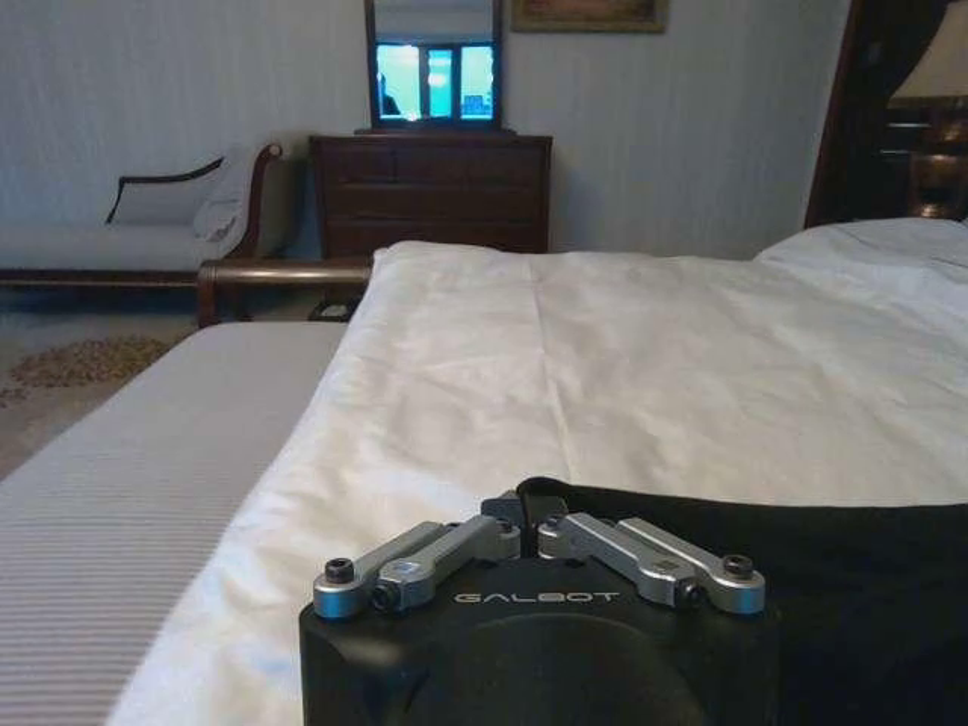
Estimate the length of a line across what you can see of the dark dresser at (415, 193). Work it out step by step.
Real size ≈ 111.8 cm
Edges: (316, 197), (547, 190)
Size in the image = sqrt((547 - 316)^2 + (197 - 190)^2) = 231 px
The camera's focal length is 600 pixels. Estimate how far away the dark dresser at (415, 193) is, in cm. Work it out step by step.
Depth = focal length * real size / size in the image = 600 * 111.8 / 231 = 290.4 cm
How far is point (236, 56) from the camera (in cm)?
305.2
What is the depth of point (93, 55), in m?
3.027
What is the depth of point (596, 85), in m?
3.144
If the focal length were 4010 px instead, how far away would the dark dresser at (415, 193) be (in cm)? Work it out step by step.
Depth = focal length * real size / size in the image = 4010 * 111.8 / 231 = 1940.8 cm
